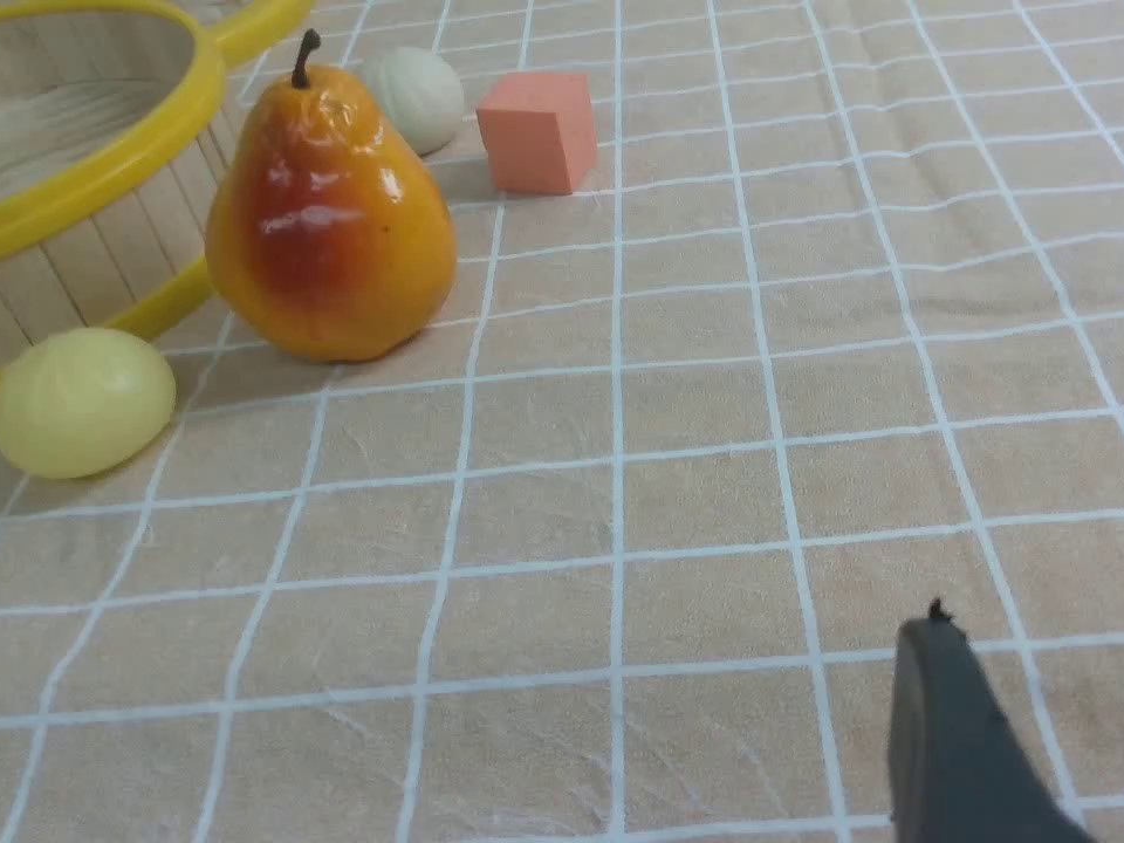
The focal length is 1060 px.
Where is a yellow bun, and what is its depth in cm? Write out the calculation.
Position in the image: (81, 401)
Edge pixels: (44, 340), (118, 465)
Apparent span = sqrt((118 - 44)^2 + (465 - 340)^2) = 145 px
Real span: about 4.4 cm
Distance = focal length * real span / apparent span = 1060 * 4.4 / 145 = 32.2 cm
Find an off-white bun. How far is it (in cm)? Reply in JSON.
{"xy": [416, 97], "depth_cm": 44.8}
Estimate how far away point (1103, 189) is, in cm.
38.1
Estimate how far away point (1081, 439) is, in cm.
29.4
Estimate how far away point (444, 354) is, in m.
0.364
